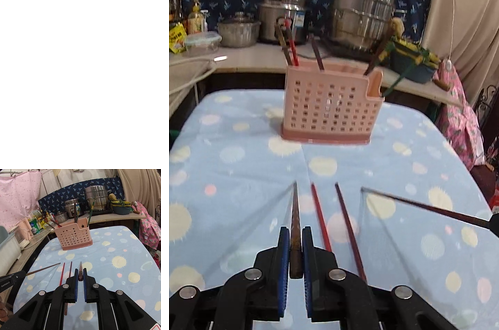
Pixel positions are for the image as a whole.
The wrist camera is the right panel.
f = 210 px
In this photo, of the pink perforated basket near (331, 114) and the blue spotted cloth near (225, 215), the more distant one is the pink perforated basket.
Measured point to point, the pink perforated basket near (331, 114) and the darker chopstick near (348, 223) are 19.4 cm apart.
Weighing point (250, 61) against the red chopstick near (320, 217) for camera distance, the nearer is the red chopstick near (320, 217).
Comparing the darker chopstick near (348, 223) and point (238, 97), the more distant object is point (238, 97).
The estimated depth of point (243, 227) from the camera is 25.2 cm.
Depth-wise, point (352, 55) exceeds point (347, 66) by 44.5 cm.
The camera sees point (173, 301) at a depth of 4.2 cm.
